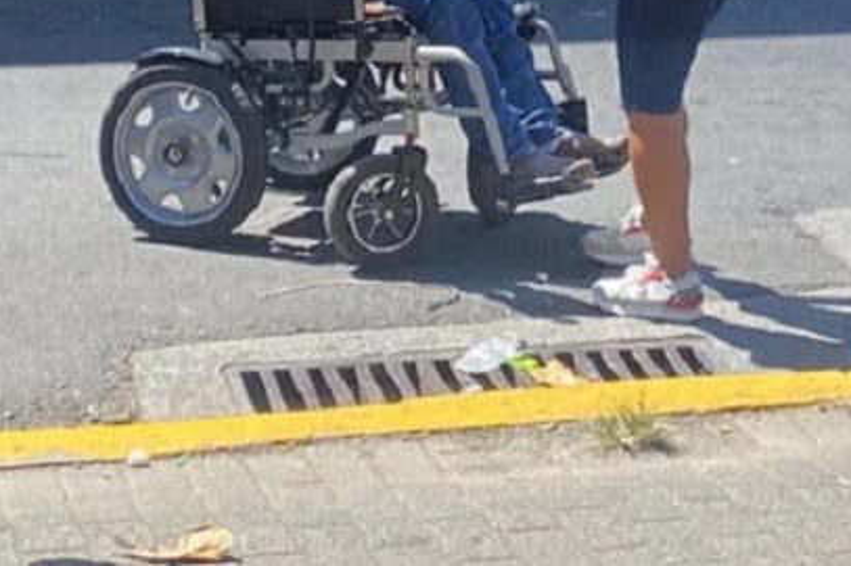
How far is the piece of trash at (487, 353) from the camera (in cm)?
591.2
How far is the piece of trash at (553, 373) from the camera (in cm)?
584.8
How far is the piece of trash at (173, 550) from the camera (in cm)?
475.0
